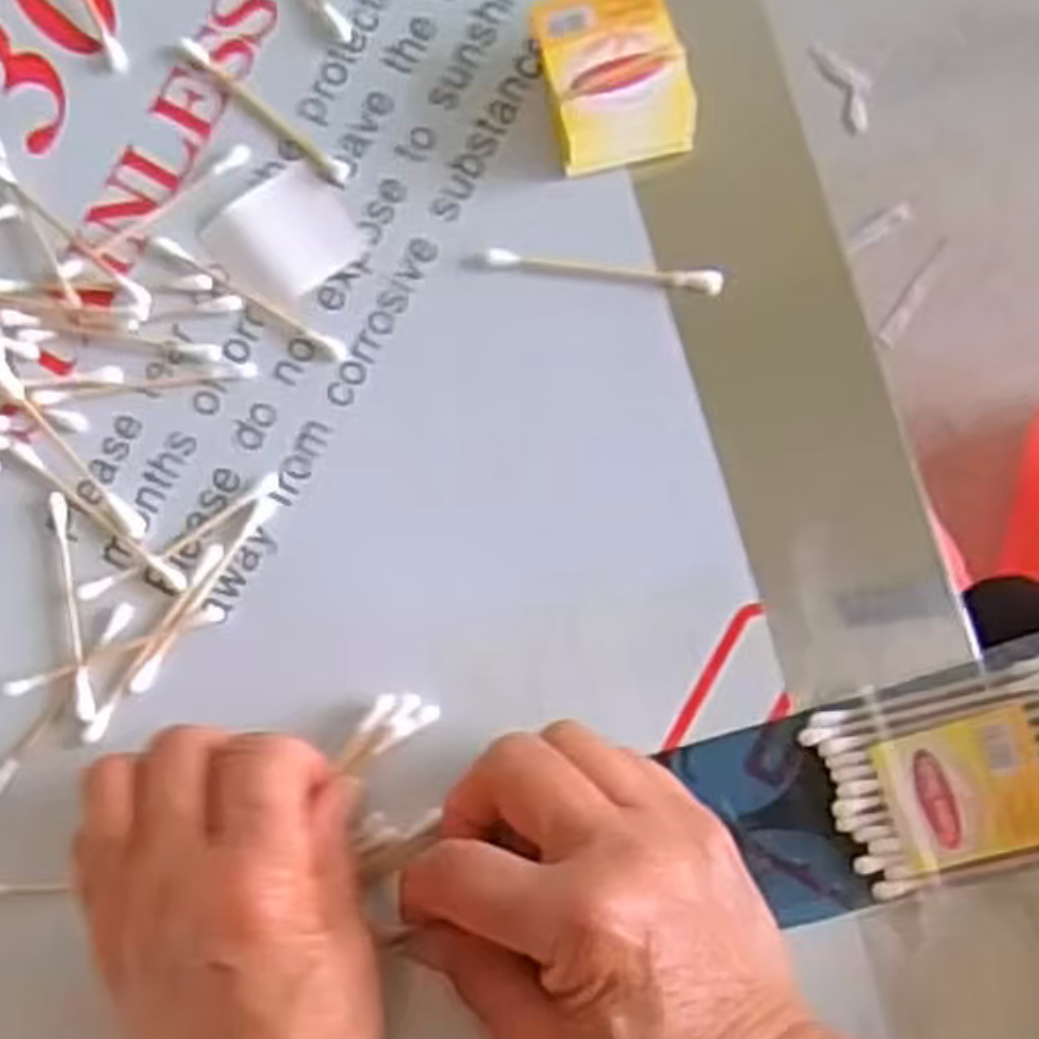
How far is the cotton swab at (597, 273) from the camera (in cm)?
39.5
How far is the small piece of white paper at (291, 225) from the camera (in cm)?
40.6
